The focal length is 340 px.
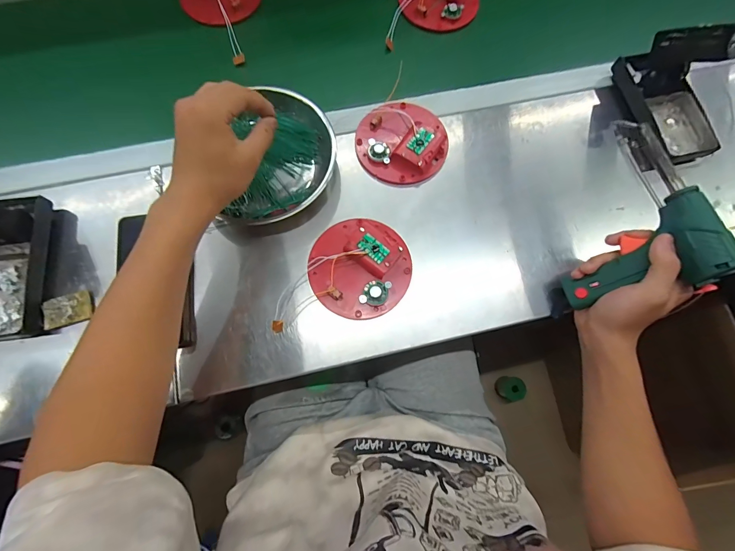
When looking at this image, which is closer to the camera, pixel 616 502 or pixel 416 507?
pixel 416 507

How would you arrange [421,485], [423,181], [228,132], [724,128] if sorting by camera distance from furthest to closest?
[724,128] > [423,181] > [421,485] > [228,132]

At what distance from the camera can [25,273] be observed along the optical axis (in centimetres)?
38.9

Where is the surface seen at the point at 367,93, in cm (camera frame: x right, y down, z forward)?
(0.0, -30.9, 57.0)

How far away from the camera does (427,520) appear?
302mm

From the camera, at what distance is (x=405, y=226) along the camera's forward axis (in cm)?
42.3

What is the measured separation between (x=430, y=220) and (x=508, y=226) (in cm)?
10.2

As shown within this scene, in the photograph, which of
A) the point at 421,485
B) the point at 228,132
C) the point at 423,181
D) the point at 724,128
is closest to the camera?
the point at 228,132

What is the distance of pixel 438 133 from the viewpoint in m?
0.440

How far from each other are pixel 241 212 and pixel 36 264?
240mm

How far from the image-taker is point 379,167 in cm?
44.7

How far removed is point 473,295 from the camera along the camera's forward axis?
0.404m

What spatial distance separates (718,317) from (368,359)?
90.4cm

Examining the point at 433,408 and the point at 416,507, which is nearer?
the point at 416,507

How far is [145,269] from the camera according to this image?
0.282 metres

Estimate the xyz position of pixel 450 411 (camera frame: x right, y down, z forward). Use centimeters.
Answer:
(11.7, 19.2, 47.3)

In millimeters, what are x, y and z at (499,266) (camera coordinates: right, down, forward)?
(163, -11, 415)

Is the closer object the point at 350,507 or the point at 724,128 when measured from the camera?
the point at 350,507

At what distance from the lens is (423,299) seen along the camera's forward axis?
40.1 cm

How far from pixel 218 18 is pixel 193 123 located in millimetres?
365

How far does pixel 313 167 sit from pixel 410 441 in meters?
0.372

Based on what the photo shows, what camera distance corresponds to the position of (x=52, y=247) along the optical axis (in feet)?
1.366

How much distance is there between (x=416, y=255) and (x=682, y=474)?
3.579ft
